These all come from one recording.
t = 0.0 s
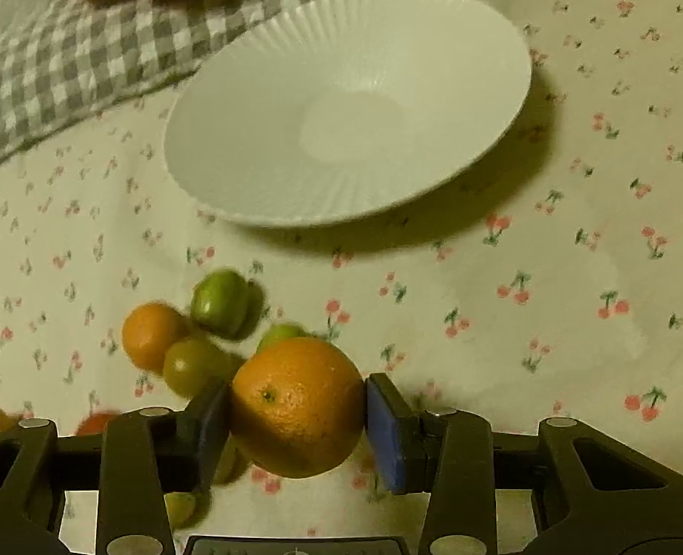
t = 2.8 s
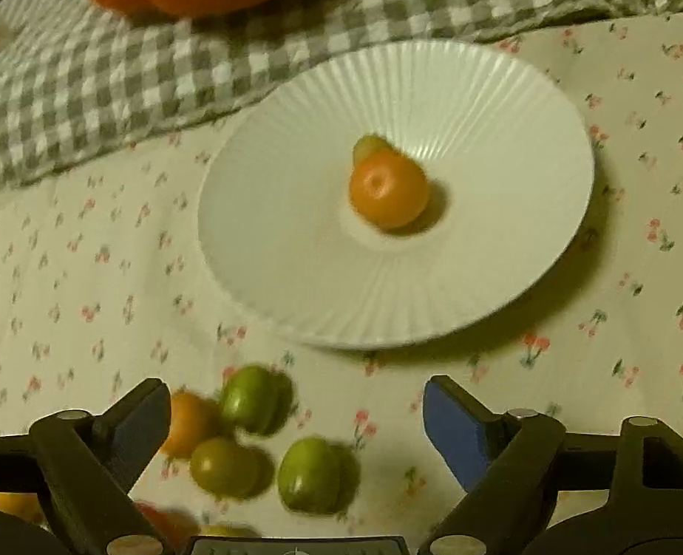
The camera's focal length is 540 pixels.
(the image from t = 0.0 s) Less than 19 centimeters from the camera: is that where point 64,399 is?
No.
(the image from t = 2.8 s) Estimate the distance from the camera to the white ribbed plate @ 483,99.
30.1 centimeters.
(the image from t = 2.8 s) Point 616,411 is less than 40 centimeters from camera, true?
Yes.
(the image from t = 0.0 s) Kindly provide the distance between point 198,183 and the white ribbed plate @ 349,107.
11.0 centimeters.
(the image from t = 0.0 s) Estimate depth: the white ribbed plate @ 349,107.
32.8 centimeters.
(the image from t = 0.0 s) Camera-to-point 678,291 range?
20.4 centimeters.
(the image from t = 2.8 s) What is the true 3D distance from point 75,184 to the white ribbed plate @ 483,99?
33.4 centimeters.
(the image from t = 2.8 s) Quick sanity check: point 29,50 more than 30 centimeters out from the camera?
Yes.
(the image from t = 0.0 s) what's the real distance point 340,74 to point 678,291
24.2 centimeters.
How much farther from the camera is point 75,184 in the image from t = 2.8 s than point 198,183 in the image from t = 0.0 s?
14.9 centimeters.
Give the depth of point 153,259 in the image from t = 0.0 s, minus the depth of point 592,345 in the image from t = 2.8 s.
7.1 centimeters.
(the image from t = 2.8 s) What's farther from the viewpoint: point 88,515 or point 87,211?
Point 87,211.
